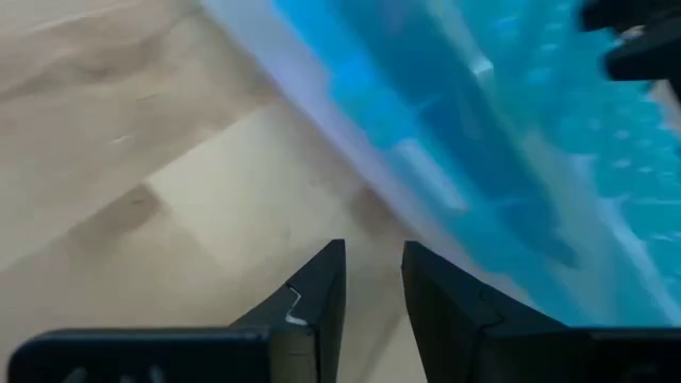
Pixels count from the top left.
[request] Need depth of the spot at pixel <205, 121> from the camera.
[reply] roughly 11.8cm
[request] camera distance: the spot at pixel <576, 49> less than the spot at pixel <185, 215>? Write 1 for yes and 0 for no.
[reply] 0
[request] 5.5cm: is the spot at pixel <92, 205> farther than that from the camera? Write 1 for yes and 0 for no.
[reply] 1
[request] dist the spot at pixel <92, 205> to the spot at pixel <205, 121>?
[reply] roughly 4.3cm
